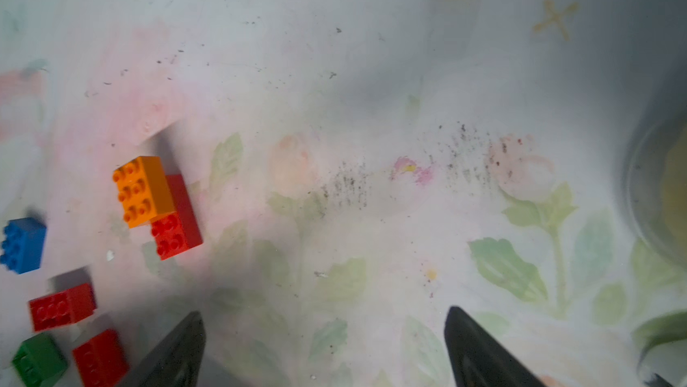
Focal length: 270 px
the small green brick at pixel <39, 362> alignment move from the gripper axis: Left by 0.299m; down by 0.218m.
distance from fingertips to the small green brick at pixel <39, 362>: 0.386m.
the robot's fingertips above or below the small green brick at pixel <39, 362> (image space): Above.
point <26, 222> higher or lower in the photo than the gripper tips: Higher.
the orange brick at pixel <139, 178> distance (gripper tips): 0.193m.
